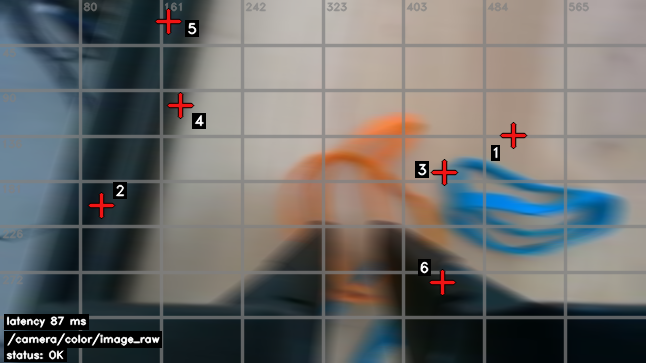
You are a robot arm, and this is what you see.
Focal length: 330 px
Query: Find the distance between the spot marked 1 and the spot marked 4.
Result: about 14.3 cm
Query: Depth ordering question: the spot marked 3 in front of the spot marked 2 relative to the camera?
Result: no
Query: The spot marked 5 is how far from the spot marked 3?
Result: about 11.8 cm
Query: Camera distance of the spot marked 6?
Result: about 6.6 cm
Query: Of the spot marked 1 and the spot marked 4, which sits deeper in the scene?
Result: the spot marked 1
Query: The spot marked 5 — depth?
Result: about 10.7 cm
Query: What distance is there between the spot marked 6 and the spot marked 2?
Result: about 9.7 cm
